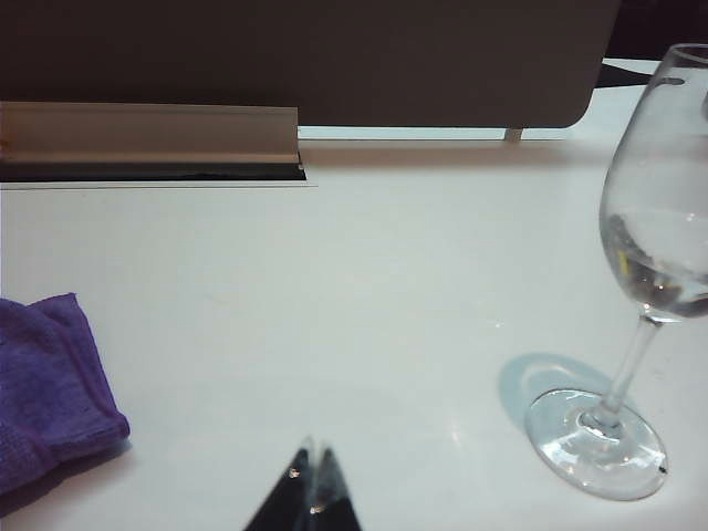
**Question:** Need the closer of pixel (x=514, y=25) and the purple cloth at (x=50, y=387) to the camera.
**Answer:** the purple cloth at (x=50, y=387)

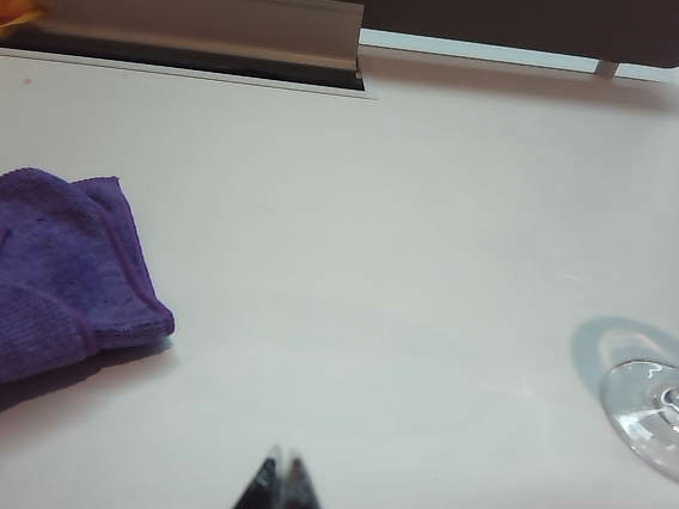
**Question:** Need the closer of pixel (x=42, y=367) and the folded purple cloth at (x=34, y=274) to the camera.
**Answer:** pixel (x=42, y=367)

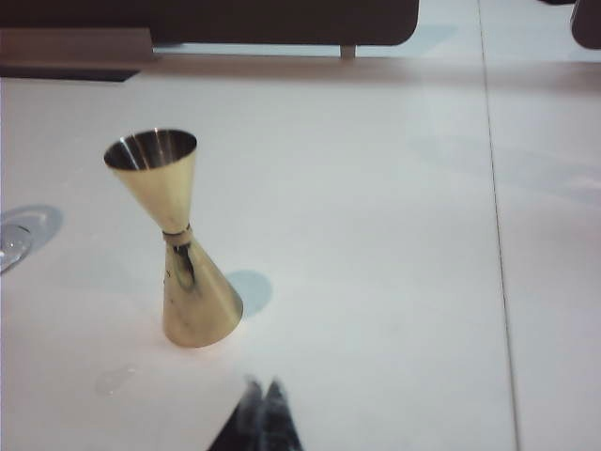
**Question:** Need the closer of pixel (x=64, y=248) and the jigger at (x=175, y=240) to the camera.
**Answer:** the jigger at (x=175, y=240)

